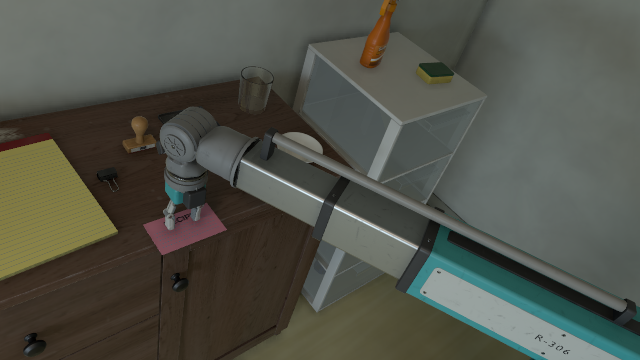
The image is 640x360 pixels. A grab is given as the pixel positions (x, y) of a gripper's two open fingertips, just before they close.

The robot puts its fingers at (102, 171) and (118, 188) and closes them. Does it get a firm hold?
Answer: Yes

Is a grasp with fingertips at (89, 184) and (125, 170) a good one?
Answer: Yes

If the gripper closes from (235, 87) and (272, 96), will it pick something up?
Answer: Yes

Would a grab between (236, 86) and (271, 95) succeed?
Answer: Yes

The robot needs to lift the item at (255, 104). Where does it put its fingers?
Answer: [[236, 88], [270, 96]]

